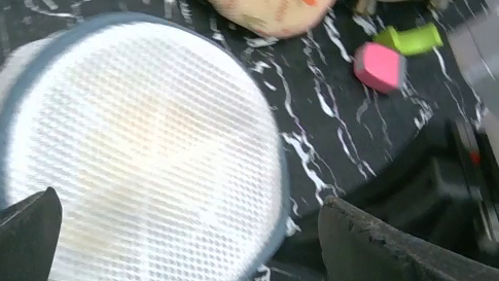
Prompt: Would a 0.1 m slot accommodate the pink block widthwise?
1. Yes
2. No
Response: 1

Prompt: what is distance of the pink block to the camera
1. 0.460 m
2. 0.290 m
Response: 1

